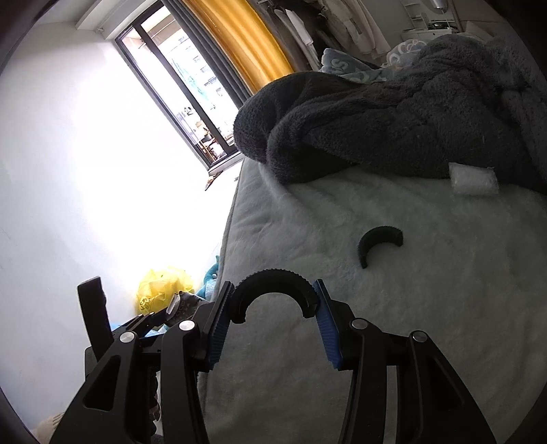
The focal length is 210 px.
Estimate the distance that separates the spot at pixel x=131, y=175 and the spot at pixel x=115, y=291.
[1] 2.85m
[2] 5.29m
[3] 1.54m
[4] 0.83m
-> 4
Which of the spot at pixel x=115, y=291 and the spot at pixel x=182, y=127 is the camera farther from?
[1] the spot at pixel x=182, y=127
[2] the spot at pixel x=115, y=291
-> 1
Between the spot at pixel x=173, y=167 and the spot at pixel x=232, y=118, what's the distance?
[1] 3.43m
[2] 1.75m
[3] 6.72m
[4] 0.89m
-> 4
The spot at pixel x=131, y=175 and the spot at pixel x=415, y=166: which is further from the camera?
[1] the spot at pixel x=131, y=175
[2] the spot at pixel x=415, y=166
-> 1
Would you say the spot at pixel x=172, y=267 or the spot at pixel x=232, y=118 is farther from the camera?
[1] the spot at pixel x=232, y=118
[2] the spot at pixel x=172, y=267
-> 1
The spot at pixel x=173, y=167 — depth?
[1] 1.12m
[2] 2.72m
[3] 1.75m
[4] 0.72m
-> 3
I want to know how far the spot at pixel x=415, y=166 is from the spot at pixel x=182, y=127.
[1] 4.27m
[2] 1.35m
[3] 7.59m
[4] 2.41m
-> 4
